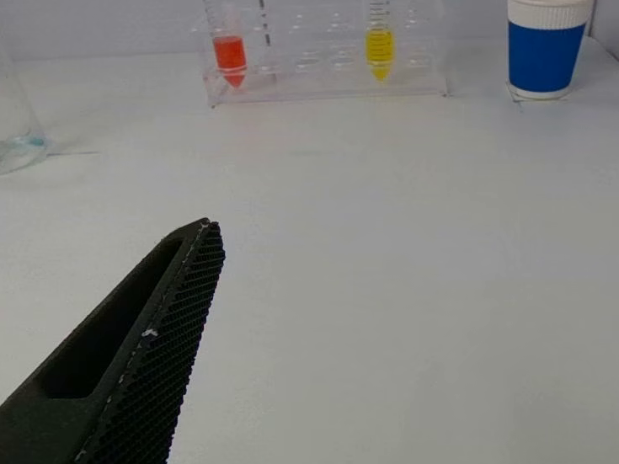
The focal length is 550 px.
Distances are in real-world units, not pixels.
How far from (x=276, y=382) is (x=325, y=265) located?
9.2 cm

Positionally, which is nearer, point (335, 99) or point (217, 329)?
point (217, 329)

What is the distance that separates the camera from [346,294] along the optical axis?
0.32m

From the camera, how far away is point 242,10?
67.3cm

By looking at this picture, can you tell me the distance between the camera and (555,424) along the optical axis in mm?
230

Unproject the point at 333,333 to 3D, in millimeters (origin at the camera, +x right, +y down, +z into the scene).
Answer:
(14, 55, 295)

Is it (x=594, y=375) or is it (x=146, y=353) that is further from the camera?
(x=594, y=375)

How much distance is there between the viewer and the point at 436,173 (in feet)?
1.37

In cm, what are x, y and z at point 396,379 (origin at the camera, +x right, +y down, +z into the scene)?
(4.3, 7.2, 26.4)

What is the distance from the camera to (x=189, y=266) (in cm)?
11.0

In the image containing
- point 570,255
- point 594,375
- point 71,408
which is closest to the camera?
point 71,408

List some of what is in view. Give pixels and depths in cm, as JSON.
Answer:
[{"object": "yellow tube", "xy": [379, 48], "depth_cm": 52.1}, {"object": "orange-red tube", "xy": [229, 57], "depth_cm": 54.6}]

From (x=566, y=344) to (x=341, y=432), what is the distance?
0.405 feet

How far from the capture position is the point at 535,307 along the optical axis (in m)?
0.29

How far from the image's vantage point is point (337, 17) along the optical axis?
0.67 m

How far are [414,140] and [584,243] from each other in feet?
0.60

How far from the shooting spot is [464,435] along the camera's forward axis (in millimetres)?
233

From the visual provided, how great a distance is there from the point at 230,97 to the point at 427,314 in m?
0.35
